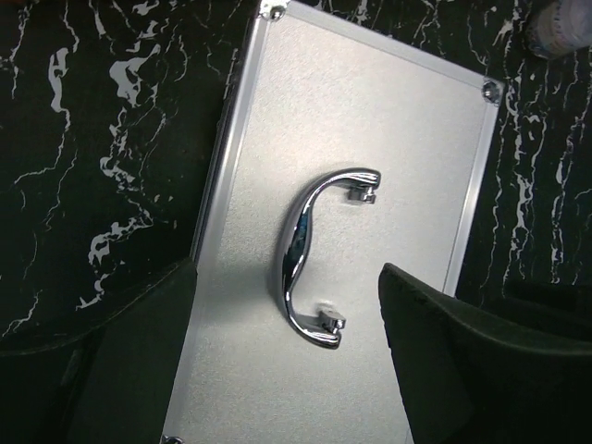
- measured depth of the spot at pixel 460,255: 221mm
- farther one between the spot at pixel 292,406 and the spot at pixel 581,256: the spot at pixel 581,256
- greater camera distance (the spot at pixel 213,32, the spot at pixel 413,340): the spot at pixel 213,32
- nearer to lens (the spot at pixel 49,383 / the spot at pixel 313,133): the spot at pixel 49,383
- Euclidean distance the spot at pixel 413,340 to the spot at pixel 49,383: 91mm
